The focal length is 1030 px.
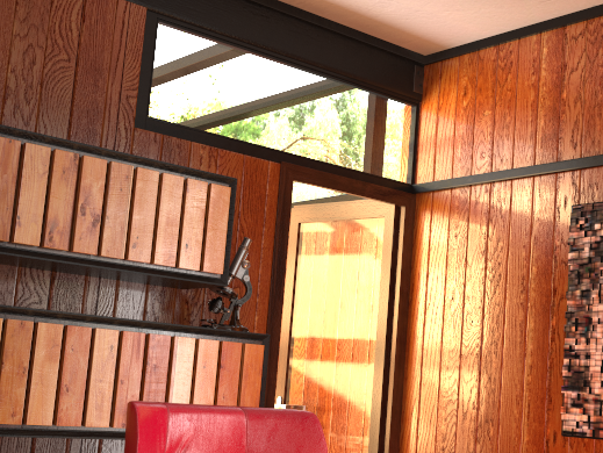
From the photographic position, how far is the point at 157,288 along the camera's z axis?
3853 mm

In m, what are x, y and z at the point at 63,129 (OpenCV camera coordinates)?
(-0.82, -0.33, 3.69)

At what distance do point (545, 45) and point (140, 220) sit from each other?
1.82m

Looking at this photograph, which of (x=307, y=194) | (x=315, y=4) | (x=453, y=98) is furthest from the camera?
(x=307, y=194)

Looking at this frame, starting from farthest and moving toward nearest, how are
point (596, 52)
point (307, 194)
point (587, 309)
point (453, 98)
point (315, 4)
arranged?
point (307, 194) > point (453, 98) > point (315, 4) > point (596, 52) > point (587, 309)

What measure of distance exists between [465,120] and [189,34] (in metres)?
1.25

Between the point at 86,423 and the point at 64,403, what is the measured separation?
10 centimetres

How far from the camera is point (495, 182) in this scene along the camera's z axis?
4.27 m

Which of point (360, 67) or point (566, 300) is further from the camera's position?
point (360, 67)

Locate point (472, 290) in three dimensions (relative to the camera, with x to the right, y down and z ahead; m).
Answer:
(0.72, 0.27, 4.27)

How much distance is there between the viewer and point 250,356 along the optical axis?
369 cm

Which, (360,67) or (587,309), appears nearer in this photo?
(587,309)

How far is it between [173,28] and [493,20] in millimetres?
1292

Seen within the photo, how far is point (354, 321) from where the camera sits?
473 cm

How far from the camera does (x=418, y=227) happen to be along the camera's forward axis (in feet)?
15.1

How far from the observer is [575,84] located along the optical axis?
4.00 m

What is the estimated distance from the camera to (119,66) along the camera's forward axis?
3.84m

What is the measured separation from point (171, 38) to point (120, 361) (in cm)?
130

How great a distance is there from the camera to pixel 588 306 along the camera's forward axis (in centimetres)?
370

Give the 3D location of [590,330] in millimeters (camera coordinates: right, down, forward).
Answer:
(1053, 379, 3667)

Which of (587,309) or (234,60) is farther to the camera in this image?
(234,60)

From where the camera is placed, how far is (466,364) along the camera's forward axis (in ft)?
13.9

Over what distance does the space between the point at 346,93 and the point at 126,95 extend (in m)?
1.06
